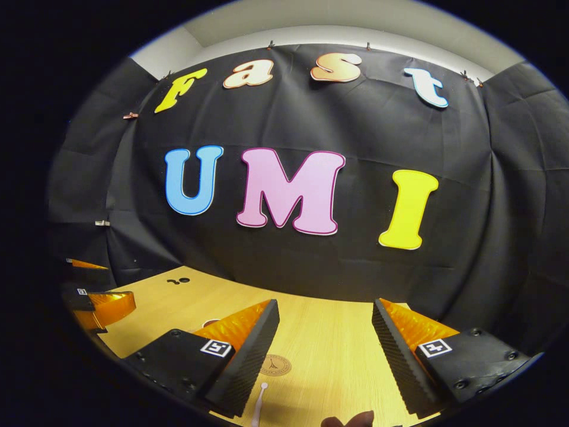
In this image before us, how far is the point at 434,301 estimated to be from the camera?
1.775 feet

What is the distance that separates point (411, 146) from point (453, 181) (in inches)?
8.80

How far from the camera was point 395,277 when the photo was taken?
1.921 ft

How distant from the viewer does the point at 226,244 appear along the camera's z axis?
0.743 m

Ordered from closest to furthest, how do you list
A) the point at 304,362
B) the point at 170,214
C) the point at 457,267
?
the point at 304,362
the point at 457,267
the point at 170,214

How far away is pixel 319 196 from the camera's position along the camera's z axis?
620 millimetres

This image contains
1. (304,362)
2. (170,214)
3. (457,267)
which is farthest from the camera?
(170,214)

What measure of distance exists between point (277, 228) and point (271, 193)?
0.457 ft

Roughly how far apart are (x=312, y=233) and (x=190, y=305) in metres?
0.528

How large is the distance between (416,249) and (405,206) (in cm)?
18.5

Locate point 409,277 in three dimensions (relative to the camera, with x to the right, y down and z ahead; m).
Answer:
(0.459, 0.274, 0.568)

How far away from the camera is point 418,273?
0.558 meters

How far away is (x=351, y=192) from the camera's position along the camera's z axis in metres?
0.595

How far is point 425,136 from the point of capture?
0.504m

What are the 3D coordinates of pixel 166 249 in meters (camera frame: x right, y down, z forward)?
(-0.616, 0.198, 0.832)

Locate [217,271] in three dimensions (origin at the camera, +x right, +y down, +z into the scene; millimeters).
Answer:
(-315, 292, 800)

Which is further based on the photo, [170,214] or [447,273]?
[170,214]

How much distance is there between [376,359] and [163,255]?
1.005 metres

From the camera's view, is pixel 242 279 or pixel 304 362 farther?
pixel 242 279

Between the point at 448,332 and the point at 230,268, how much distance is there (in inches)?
31.64

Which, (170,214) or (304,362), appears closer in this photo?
(304,362)

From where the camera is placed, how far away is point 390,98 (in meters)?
0.519

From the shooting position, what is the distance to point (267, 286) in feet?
2.421
